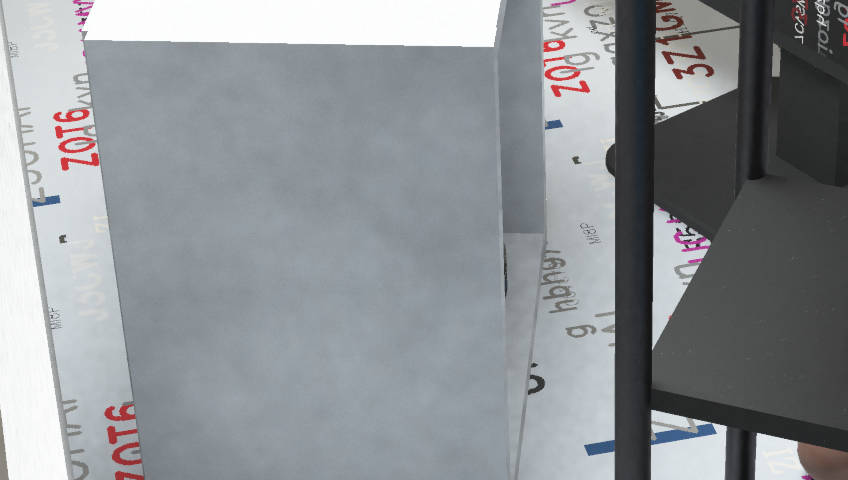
The 3D distance between the surface at 208,383 and the surface at 410,107 comes to 0.21 meters.
From the lens, the surface at 786,402 is about 1.06 meters away.
Going straight from the surface at 591,91 to the surface at 655,292 covers 0.24 meters.
The surface at 137,324 appears at a camera distance of 1.27 meters.
The surface at 412,374 is at a depth of 1.27 meters.
The distance between the lens and the surface at 591,91 is 1.73 meters.
